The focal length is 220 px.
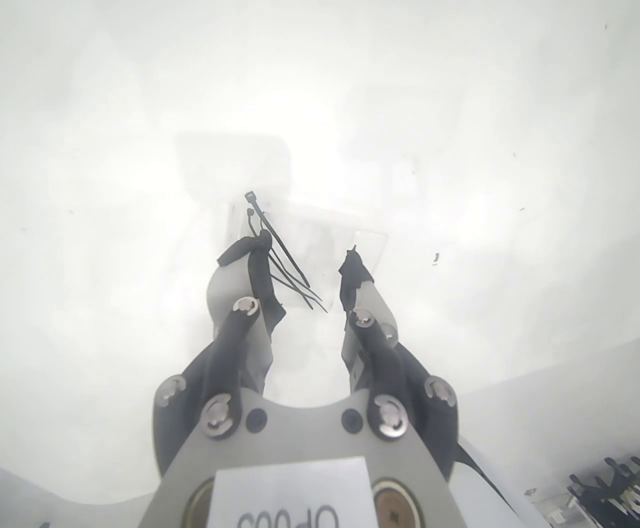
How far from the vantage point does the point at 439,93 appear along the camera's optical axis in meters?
0.144

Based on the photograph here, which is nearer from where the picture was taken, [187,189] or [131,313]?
[187,189]

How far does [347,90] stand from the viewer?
0.452ft

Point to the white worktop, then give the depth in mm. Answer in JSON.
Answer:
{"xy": [450, 125], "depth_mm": 152}

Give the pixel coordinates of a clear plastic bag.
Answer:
(360, 239)

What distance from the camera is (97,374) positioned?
0.652ft

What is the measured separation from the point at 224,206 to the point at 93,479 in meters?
0.363

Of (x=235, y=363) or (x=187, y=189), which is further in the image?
(x=187, y=189)

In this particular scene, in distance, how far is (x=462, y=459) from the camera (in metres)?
0.316

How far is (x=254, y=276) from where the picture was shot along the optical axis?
4.25 inches

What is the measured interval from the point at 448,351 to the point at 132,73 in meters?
0.344

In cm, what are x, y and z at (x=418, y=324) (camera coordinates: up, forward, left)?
(-6.2, 22.3, -11.1)

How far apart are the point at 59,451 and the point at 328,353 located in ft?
0.987

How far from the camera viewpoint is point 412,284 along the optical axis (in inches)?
7.96

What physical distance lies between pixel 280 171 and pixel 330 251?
70mm

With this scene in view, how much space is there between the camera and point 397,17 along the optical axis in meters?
0.127

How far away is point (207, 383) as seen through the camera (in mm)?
69

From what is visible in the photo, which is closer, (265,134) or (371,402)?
(371,402)

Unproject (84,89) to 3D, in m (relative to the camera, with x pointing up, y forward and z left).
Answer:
(0.096, 0.124, 0.124)
